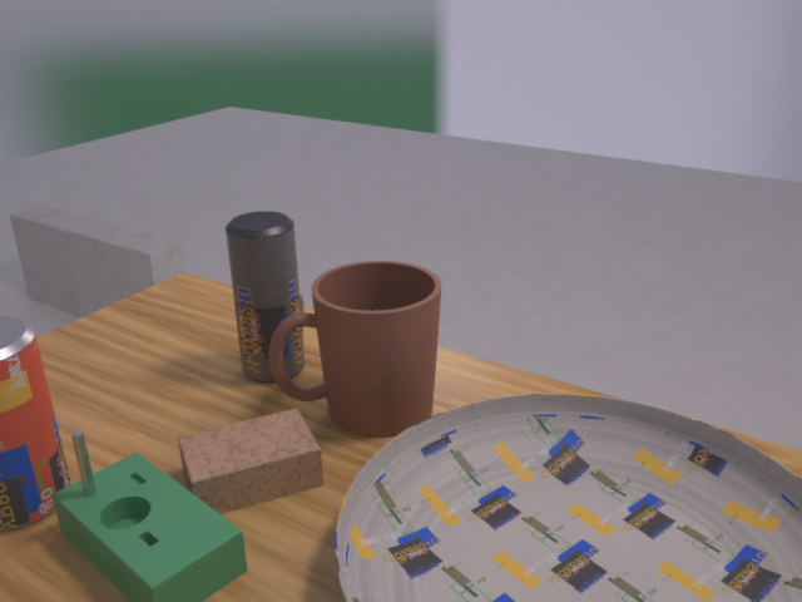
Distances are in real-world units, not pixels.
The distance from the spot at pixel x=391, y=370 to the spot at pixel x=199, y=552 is 181 millimeters.
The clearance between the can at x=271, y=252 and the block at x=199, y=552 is 143 millimeters.
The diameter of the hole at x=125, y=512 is 29 millimeters.
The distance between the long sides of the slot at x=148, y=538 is 6 millimeters.
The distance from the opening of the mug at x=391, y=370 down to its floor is 99 millimeters.
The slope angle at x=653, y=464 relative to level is 24 degrees.
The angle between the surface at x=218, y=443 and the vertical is 90 degrees.
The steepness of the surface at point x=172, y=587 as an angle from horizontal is 90 degrees.
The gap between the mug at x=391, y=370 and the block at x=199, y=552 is 105 millimeters.
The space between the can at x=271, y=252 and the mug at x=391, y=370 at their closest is 37 millimeters.
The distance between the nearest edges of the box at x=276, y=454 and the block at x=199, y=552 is 5 millimeters.
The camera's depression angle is 25 degrees.
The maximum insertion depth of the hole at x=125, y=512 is 16 millimeters.
